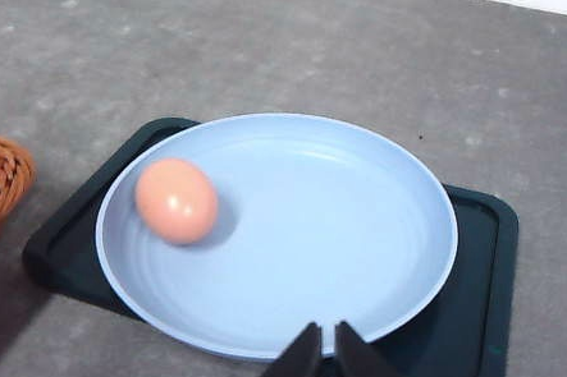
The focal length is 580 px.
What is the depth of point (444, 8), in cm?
62.3
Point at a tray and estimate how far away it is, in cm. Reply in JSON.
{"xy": [449, 352], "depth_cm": 29.5}
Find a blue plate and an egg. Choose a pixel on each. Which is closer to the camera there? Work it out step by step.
Blue plate: at (335, 228), depth ≈ 34.8 cm
Egg: at (177, 201), depth ≈ 30.7 cm
Compare the depths: 30.7 < 34.8
Closer: egg
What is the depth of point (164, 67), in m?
0.492
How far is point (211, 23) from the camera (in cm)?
55.8
